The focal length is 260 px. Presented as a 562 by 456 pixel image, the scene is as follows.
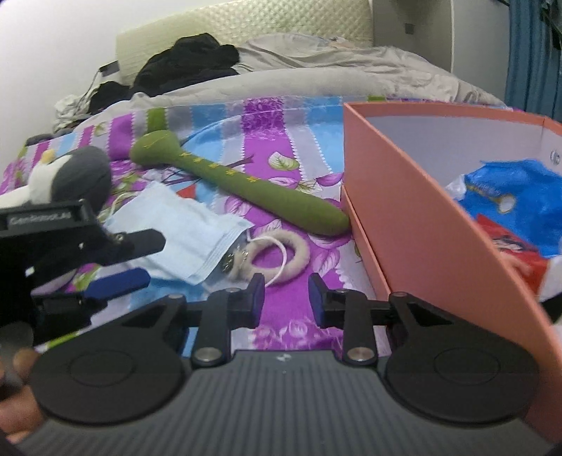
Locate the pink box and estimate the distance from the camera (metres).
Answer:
(422, 225), 0.107 metres

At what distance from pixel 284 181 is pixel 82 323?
27.1 cm

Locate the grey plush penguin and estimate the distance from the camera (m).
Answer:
(70, 175), 0.262 m

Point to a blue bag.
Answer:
(516,196)

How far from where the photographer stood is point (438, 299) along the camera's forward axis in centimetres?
9.5

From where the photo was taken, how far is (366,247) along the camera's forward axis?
0.196 metres

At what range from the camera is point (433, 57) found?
1.425 m

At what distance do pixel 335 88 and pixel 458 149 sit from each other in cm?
33.2

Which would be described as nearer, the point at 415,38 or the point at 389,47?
the point at 389,47

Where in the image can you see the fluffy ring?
[299,253]

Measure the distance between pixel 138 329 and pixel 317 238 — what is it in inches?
8.05

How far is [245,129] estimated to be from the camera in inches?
18.20

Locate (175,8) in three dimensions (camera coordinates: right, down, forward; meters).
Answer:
(-0.760, -1.440, 1.246)

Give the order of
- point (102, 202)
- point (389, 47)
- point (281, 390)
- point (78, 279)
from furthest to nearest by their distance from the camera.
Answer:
point (389, 47)
point (102, 202)
point (78, 279)
point (281, 390)

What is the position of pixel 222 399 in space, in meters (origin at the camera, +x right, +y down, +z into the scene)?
(-0.013, 0.036, 0.042)

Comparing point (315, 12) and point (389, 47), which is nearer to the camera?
point (389, 47)

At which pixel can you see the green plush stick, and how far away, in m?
(239,182), 0.306 m

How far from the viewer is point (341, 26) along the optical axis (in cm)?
141.7

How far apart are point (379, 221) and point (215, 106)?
17.53 inches

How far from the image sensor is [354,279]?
0.200 meters

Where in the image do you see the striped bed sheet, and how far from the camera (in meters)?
(299, 147), 0.401 meters

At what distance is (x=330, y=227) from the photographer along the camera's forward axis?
244 mm

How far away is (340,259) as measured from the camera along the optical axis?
22.4cm
